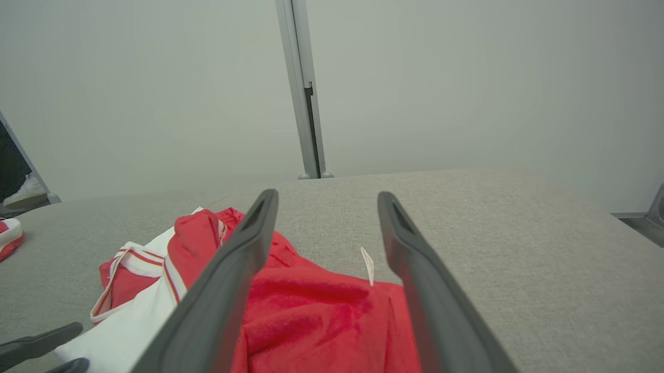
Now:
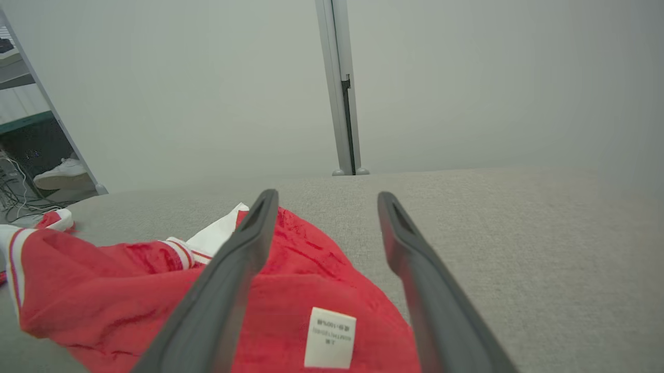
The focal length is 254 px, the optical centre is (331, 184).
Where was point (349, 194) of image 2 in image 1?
[308, 196]
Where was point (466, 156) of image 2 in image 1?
[422, 160]
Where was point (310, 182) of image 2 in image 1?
[272, 186]
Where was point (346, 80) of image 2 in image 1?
[309, 87]
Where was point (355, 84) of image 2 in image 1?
[317, 91]
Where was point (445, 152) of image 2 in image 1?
[403, 156]
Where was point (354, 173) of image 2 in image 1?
[319, 176]
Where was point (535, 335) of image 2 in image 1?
hidden
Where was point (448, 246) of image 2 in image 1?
hidden
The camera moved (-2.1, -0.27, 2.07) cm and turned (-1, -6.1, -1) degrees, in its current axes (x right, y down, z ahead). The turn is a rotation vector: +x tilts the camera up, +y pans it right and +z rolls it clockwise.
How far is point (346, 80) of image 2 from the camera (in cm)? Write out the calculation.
In image 1: (309, 87)
Lens distortion: small
With the camera's turn undone = (309, 87) rotated by (1, 6.1, 1) degrees = (338, 82)
Parallax in x = 338 − 346 = -8 px, too small to triangulate
Depth by eye ≈ 61.7 cm
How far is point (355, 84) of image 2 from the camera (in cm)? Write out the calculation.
In image 1: (317, 91)
Lens distortion: small
With the camera's turn undone = (317, 91) rotated by (1, 6.1, 1) degrees = (346, 86)
Parallax in x = 346 − 355 = -9 px, too small to triangulate
Depth by eye ≈ 61.3 cm
